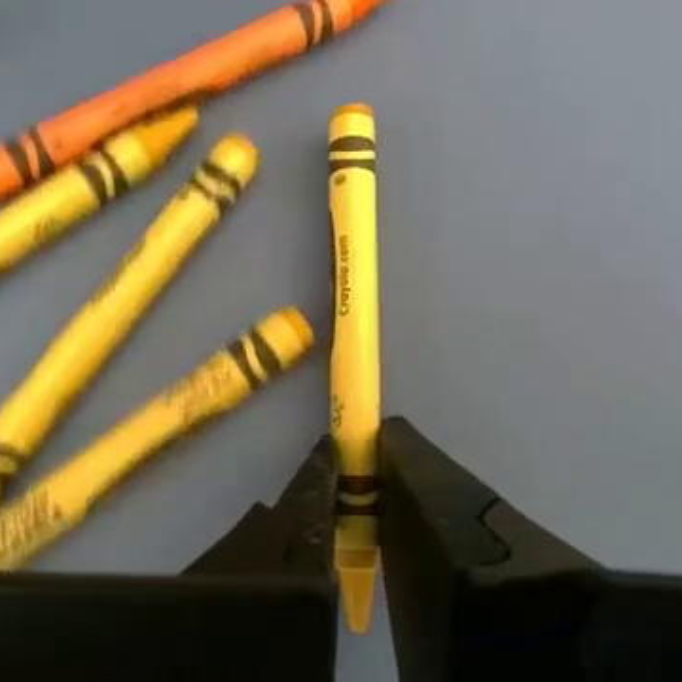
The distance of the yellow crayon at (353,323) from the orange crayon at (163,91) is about 5 centimetres.
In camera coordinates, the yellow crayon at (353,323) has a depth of 10 centimetres.
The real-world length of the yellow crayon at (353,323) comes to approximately 9 centimetres.
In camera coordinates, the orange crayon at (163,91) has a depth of 11 centimetres.
